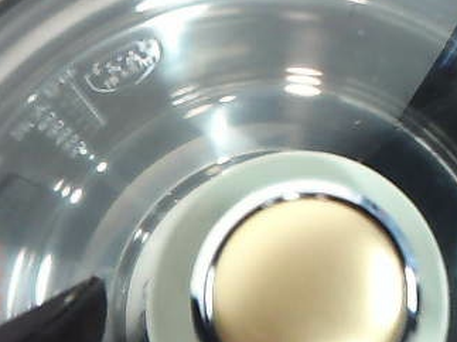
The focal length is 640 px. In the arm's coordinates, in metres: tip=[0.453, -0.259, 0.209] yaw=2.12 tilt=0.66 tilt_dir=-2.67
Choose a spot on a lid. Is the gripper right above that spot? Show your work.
Lid: pixel (242, 118)
Where the gripper would land: (323, 294)
Gap right in the image: about -0.026 m
Gap up in the image: about 0.078 m
Image right, in the arm's axes = (cos(yaw), sin(yaw)) = (cos(2.12), sin(2.12)) = (-0.522, 0.853)
Image up, in the arm's axes = (-sin(yaw), cos(yaw)) = (-0.853, -0.522)
Move = gap right * image right + gap up * image up = -0.026 * (-0.522, 0.853) + 0.078 * (-0.853, -0.522) = (-0.053, -0.063) m
Goal = tip + move = (0.453, -0.259) + (-0.053, -0.063) = (0.400, -0.322) m
Distance to move = sqrt((-0.053)^2 + (-0.063)^2) = 0.082 m
Lined up (within 0.02 m)? 0.082 >= 0.02, so no
